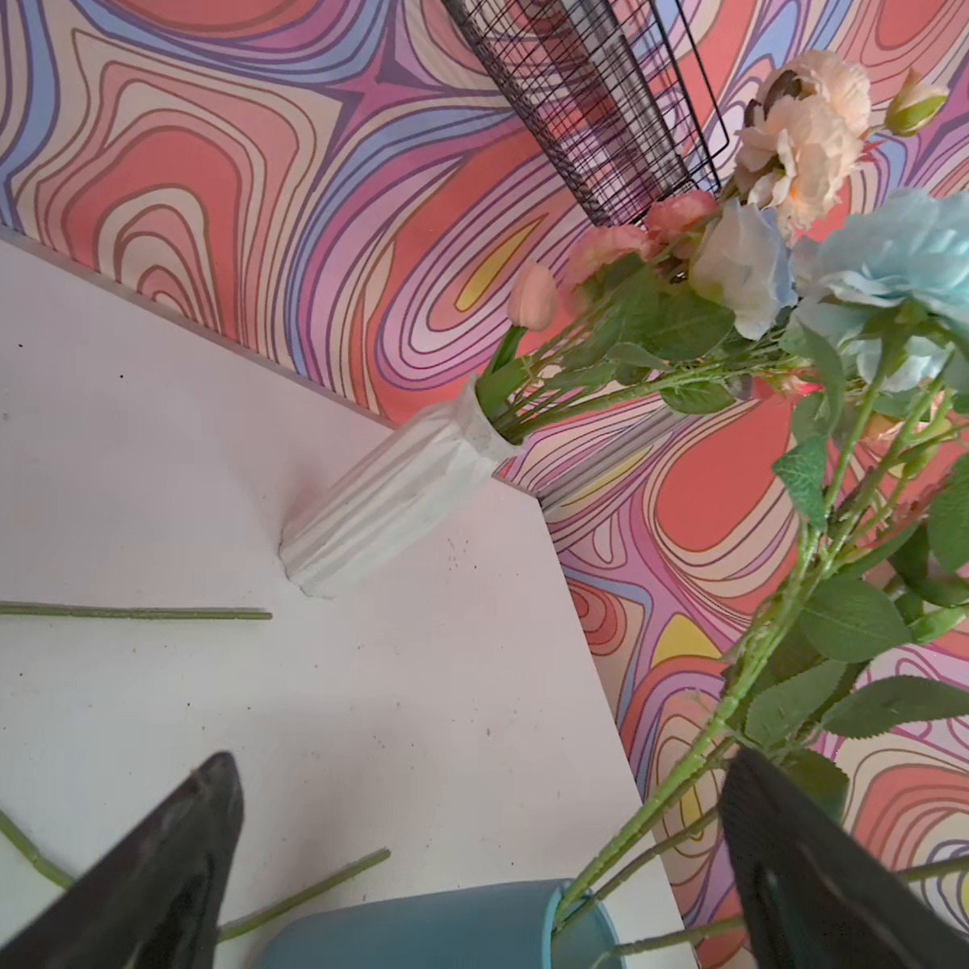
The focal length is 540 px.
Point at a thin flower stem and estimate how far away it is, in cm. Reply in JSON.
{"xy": [373, 859], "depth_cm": 42.0}
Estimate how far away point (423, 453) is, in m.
0.412
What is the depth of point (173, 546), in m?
0.421
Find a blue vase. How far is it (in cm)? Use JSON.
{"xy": [486, 926], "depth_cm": 25.1}
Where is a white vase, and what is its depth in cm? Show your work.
Position in the image: (410, 482)
Opposite edges: (362, 458), (423, 534)
Span in the image = sqrt((423 - 362)^2 + (534 - 458)^2) = 97 px
Real span: about 7.7 cm
Distance = focal length * real span / span in the image = 540 * 7.7 / 97 = 42.9 cm
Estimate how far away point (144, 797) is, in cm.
32.8
